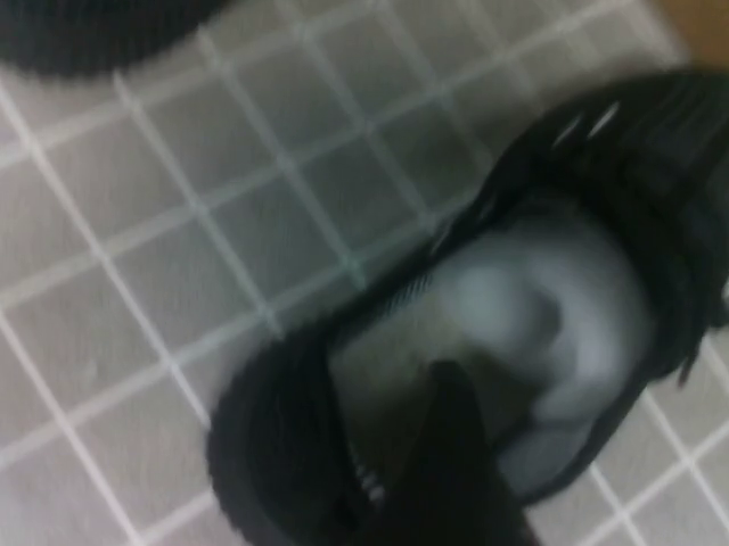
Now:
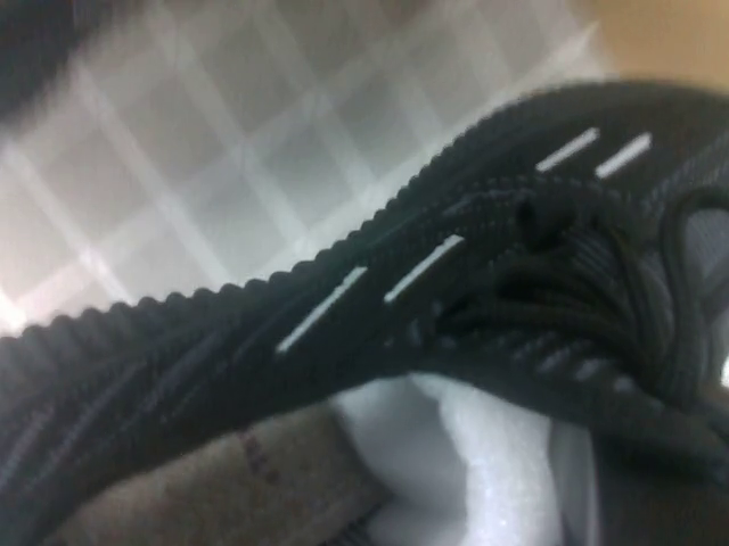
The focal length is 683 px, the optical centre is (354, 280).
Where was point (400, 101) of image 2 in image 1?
[527, 55]
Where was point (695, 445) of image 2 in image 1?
on the gripper
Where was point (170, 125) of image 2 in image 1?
[288, 49]
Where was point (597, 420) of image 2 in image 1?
on the gripper
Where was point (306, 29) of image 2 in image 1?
out of view
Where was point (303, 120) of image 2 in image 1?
[427, 61]
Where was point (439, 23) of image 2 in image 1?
out of view
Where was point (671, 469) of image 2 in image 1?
on the gripper
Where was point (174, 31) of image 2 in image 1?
out of view
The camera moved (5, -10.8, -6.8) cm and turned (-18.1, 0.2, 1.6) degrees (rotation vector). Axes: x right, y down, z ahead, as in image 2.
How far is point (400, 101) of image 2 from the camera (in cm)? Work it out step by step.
Same point in image 1: (527, 55)
Lens distortion: small
Without the rotation = (527, 55) rotated by (18.1, -0.2, -1.6) degrees = (545, -228)
Disparity in y = -228 − 101 = -329 px
Pixels from centre = -228 − 280 = -508 px
Depth = (focal length × move down − pixels from centre × move ahead) / disparity = (683 × (-10.8) − (-508) × (-6.8)) / (-329) = (-7376.4 − 3454.4) / (-329) = -10830.8 / (-329) = 32.9 cm
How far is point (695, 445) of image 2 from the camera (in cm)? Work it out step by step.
Same point in image 1: it moves with the camera, so can't triangulate
Depth ≈ 9.0 cm
